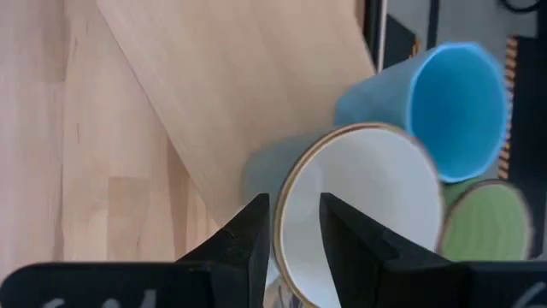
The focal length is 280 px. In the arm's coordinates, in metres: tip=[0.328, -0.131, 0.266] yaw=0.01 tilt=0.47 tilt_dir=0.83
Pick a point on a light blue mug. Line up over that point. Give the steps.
Light blue mug: pixel (452, 108)
Where the gripper would land: (232, 175)
Error right in the image ≈ 0.163 m
Error up in the image ≈ 0.055 m
Image right, in the arm's axes = (cos(yaw), sin(yaw)) = (cos(0.01), sin(0.01)) = (1.000, 0.010)
Image up, in the arm's axes = (-sin(yaw), cos(yaw)) = (-0.010, 1.000)
Move = error right · image right + error up · image up = 0.163 · (1.000, 0.010) + 0.055 · (-0.010, 1.000) = (0.162, 0.057) m
New position = tip + move = (0.328, -0.131) + (0.162, 0.057) = (0.490, -0.074) m
Length of the move = √(0.162² + 0.057²) = 0.172 m
Lined up already (within 0.02 m)? 0.172 ≥ 0.02, so no
